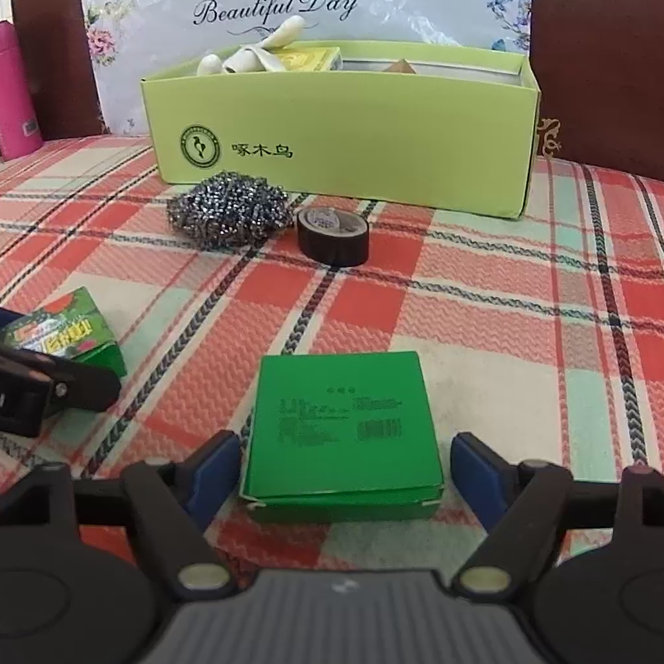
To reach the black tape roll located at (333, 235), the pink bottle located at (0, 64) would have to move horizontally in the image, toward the right.
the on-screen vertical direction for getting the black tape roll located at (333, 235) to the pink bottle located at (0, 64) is up
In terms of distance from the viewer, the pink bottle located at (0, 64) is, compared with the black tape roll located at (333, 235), farther.
